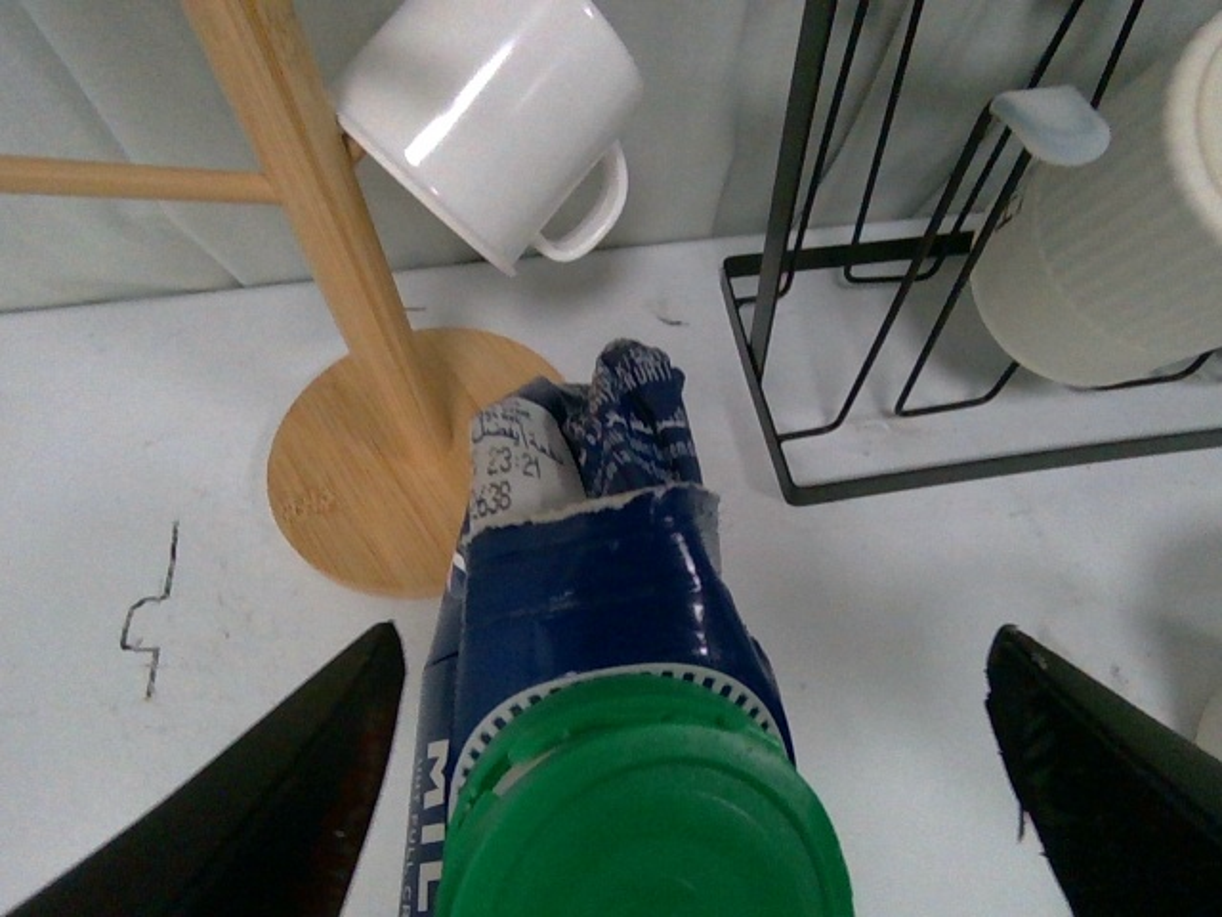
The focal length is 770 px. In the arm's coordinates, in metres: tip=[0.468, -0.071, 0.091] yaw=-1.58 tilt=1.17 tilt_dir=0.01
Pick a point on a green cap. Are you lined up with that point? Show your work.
Green cap: pixel (638, 814)
Where the gripper would land if lowered straight down: (677, 630)
Offset right in the image ≈ -0.006 m
Offset up in the image ≈ -0.032 m
Image right, in the arm's axes = (cos(yaw), sin(yaw)) = (cos(-1.58), sin(-1.58)) = (-0.009, -1.000)
Image up, in the arm's axes = (-sin(yaw), cos(yaw)) = (1.000, -0.009)
Move = offset right × image right + offset up × image up = -0.006 × (-0.009, -1.000) + (-0.032) × (1.000, -0.009) = (-0.032, 0.006) m
Goal = tip + move = (0.468, -0.071) + (-0.032, 0.006) = (0.436, -0.065) m
Length of the move = √((-0.032)² + 0.006²) = 0.033 m
Lined up (within 0.02 m)? 0.033 ≥ 0.02, so no
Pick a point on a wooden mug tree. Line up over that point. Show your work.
Wooden mug tree: pixel (352, 281)
Where the gripper would land if lowered straight down: (677, 630)
Offset right in the image ≈ -0.084 m
Offset up in the image ≈ 0.128 m
Image right, in the arm's axes = (cos(yaw), sin(yaw)) = (cos(-1.58), sin(-1.58)) = (-0.009, -1.000)
Image up, in the arm's axes = (-sin(yaw), cos(yaw)) = (1.000, -0.009)
Move = offset right × image right + offset up × image up = -0.084 × (-0.009, -1.000) + 0.128 × (1.000, -0.009) = (0.129, 0.083) m
Goal = tip + move = (0.468, -0.071) + (0.129, 0.083) = (0.597, 0.012) m
Length of the move = √(0.129² + 0.083²) = 0.153 m
Lined up before moving (within 0.02 m)? 0.153 ≥ 0.02, so no
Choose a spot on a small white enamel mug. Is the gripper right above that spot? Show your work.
Small white enamel mug: pixel (501, 119)
Where the gripper would land if lowered straight down: (677, 630)
Offset right in the image ≈ -0.038 m
Offset up in the image ≈ 0.143 m
Image right, in the arm's axes = (cos(yaw), sin(yaw)) = (cos(-1.58), sin(-1.58)) = (-0.009, -1.000)
Image up, in the arm's axes = (-sin(yaw), cos(yaw)) = (1.000, -0.009)
Move = offset right × image right + offset up × image up = -0.038 × (-0.009, -1.000) + 0.143 × (1.000, -0.009) = (0.143, 0.037) m
Goal = tip + move = (0.468, -0.071) + (0.143, 0.037) = (0.611, -0.034) m
Length of the move = √(0.143² + 0.037²) = 0.148 m
Lined up (within 0.02 m)? 0.148 ≥ 0.02, so no
